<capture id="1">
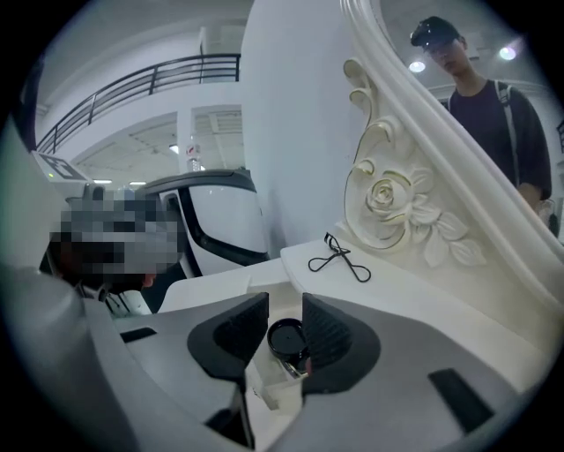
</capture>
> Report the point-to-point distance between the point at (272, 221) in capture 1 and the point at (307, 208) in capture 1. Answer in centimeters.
~46.6 cm
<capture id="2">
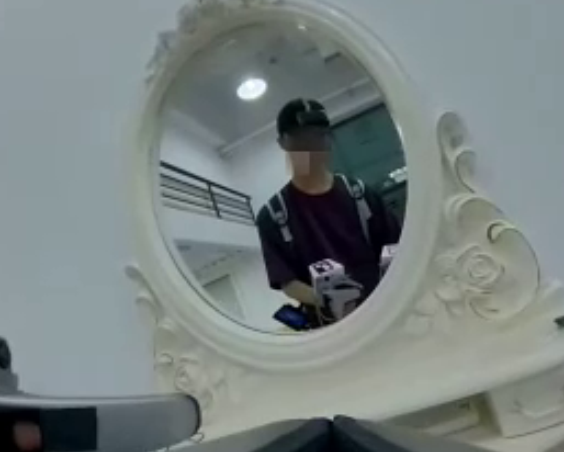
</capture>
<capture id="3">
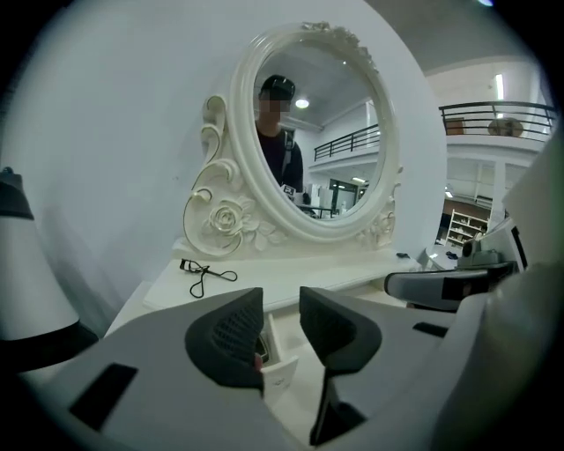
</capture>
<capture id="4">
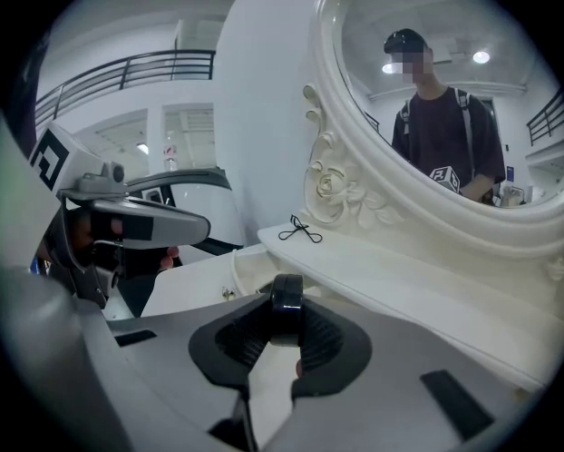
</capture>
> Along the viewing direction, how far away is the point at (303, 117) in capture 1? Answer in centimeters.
~34.2 cm
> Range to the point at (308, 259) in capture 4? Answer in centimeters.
~19.3 cm
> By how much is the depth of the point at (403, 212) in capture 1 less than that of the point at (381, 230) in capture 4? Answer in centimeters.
6.3 cm
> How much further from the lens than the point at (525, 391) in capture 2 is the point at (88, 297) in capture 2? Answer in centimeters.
~42.0 cm
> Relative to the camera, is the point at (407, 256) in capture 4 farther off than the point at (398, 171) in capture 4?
yes
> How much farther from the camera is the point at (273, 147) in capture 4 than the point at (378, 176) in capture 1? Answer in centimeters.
31.5 cm
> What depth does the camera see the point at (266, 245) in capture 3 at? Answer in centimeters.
~29.8 cm
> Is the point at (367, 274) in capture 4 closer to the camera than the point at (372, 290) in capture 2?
yes
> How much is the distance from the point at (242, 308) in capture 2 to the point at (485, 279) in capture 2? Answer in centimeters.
~39.8 cm
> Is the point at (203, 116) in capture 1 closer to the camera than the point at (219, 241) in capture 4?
no
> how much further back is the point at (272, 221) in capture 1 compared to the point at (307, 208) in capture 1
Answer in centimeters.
~43.4 cm
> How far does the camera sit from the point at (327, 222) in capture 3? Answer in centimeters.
~33.8 cm
